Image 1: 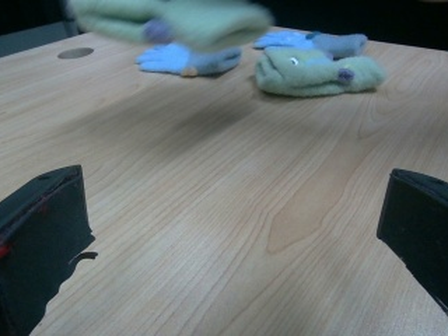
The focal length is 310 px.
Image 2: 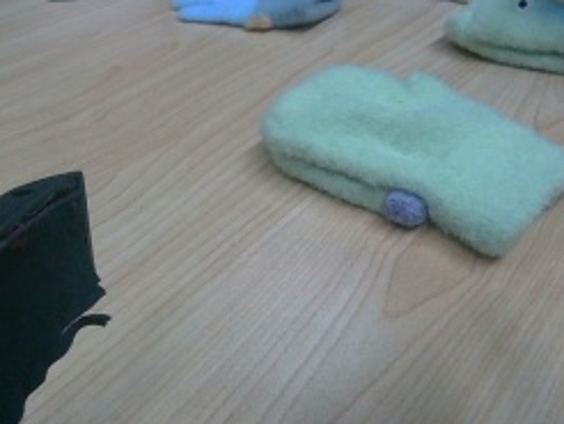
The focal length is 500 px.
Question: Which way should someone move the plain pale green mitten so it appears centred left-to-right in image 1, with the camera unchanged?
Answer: left

